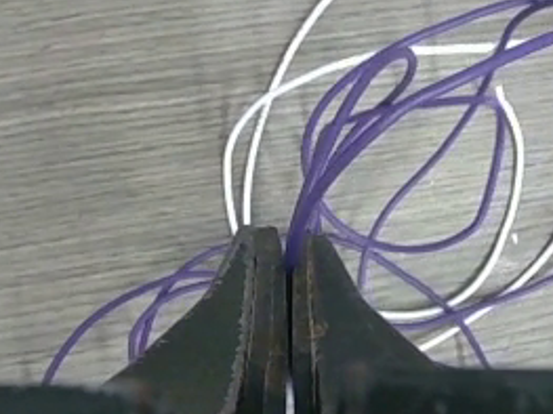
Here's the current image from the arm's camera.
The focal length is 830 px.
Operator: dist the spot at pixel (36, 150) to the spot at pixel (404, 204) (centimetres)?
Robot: 10.0
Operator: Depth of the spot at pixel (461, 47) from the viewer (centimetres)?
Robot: 22.6
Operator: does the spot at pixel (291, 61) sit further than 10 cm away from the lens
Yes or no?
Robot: yes
